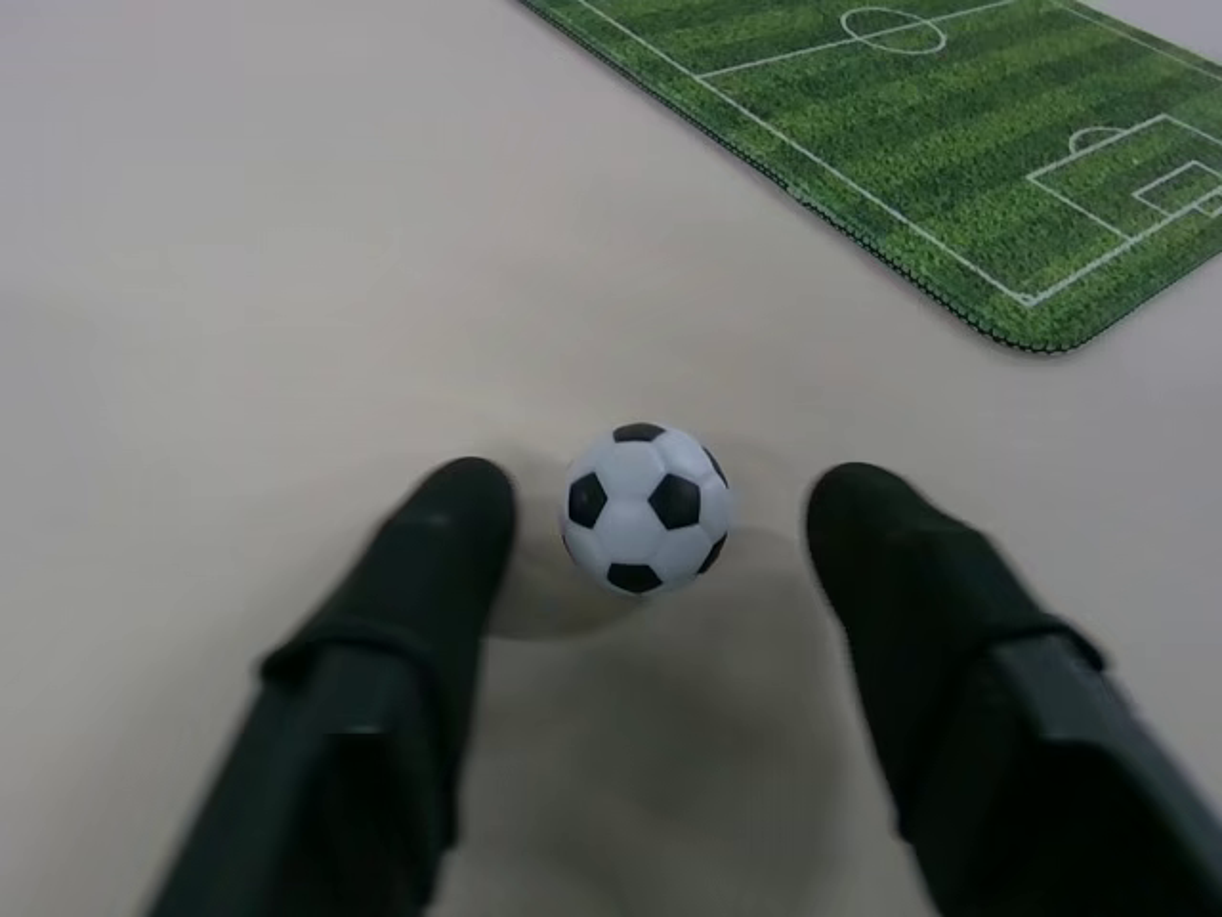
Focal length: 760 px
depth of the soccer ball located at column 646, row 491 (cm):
9.5
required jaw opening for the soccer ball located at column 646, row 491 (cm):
2.2
